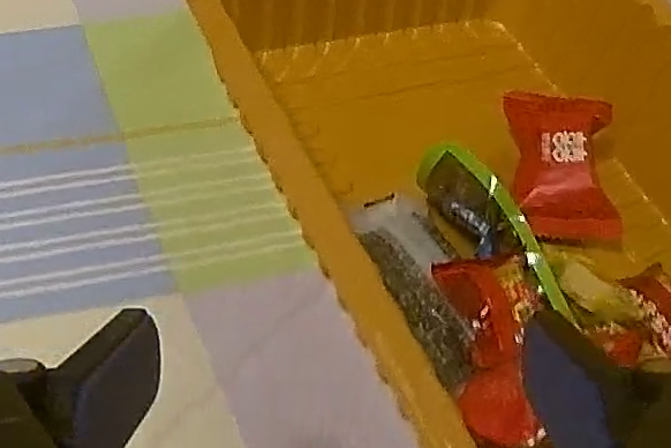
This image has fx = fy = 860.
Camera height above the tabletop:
10 inches.
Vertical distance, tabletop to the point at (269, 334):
0 inches.
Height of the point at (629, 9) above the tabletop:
2 inches.
